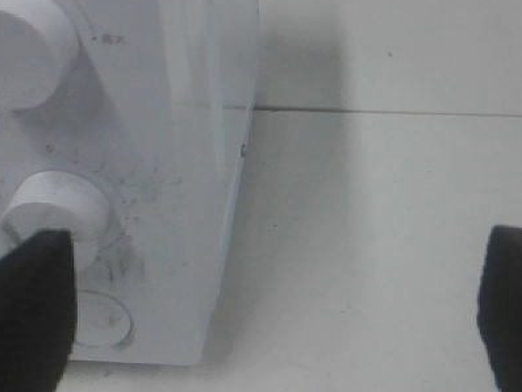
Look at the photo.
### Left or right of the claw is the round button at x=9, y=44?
left

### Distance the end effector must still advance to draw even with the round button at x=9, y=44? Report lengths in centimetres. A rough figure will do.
9 cm

